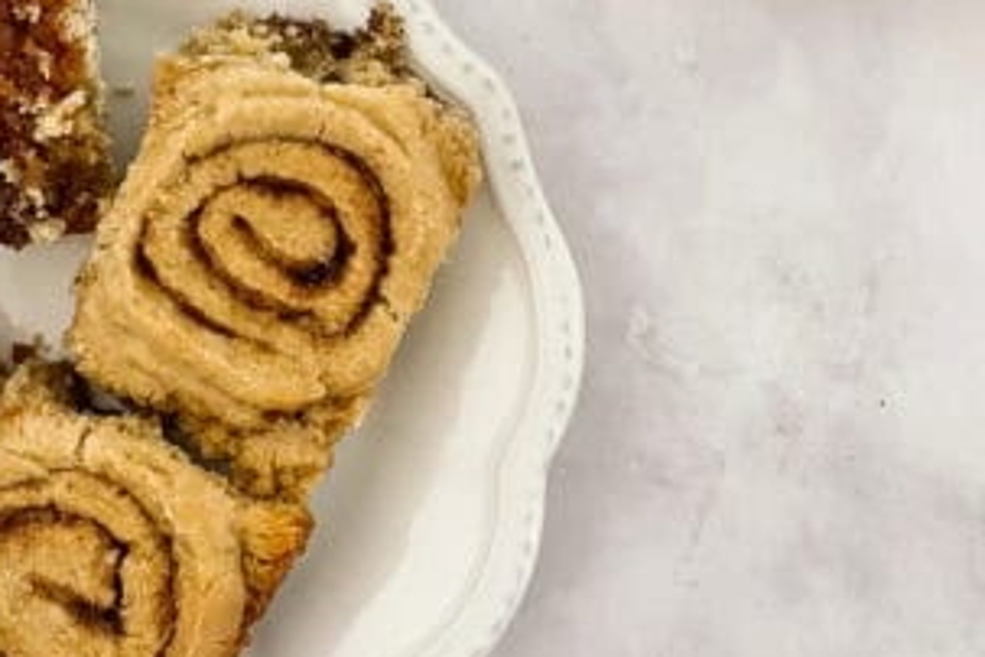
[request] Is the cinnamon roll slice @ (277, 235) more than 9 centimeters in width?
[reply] no
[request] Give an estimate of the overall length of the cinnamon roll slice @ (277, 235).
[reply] 9.3 centimeters
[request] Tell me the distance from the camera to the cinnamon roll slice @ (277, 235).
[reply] 64.8 centimeters
